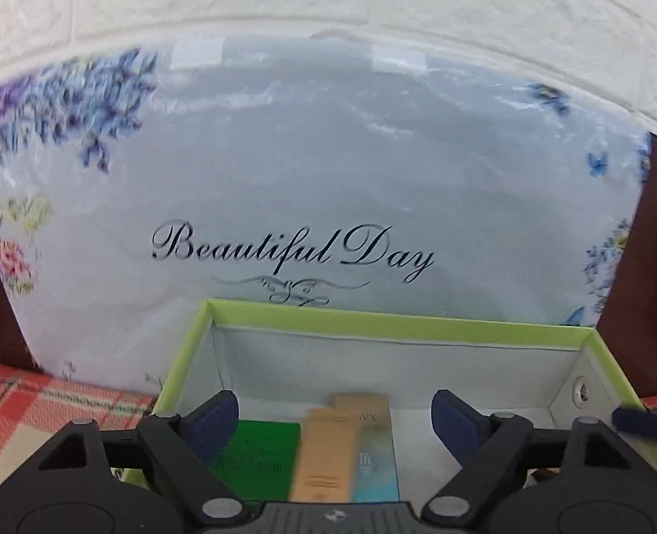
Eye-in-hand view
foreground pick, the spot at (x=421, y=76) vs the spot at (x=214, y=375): spot at (x=421, y=76)
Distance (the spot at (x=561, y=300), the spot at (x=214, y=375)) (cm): 25.1
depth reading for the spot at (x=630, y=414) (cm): 15.9
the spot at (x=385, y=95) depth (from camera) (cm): 18.8
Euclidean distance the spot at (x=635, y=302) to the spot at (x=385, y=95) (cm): 26.0
